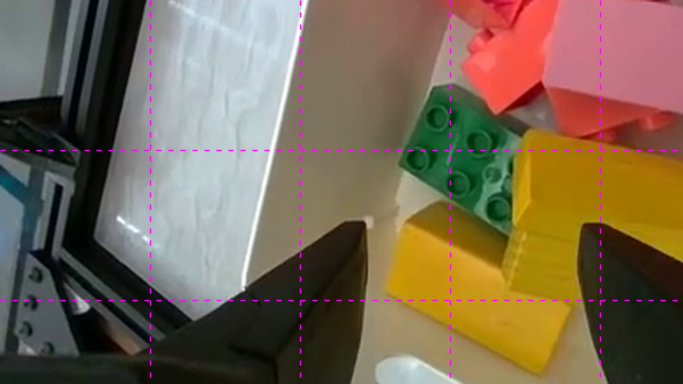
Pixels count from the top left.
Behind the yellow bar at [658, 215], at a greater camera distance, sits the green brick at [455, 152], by 50 millimetres.
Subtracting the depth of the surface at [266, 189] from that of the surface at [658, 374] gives -86 millimetres.
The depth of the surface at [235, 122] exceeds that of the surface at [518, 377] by 92 millimetres.
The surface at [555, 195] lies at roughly 145 millimetres from the camera.
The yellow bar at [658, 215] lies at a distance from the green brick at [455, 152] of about 70 millimetres.
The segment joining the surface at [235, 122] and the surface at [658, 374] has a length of 226 millimetres.
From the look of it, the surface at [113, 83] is 303 millimetres from the camera.
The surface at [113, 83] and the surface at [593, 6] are 247 millimetres apart.
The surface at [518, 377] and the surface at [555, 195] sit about 68 millimetres from each other.
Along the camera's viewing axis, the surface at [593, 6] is 131 millimetres out.
